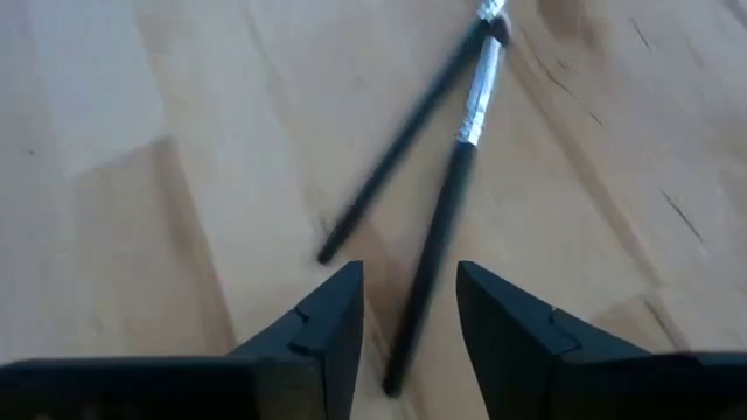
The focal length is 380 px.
the on-screen vertical direction for getting the handle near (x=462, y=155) to the silver ferrule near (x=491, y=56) is up
Looking at the gripper, you'd find the handle off to the right in this shot.
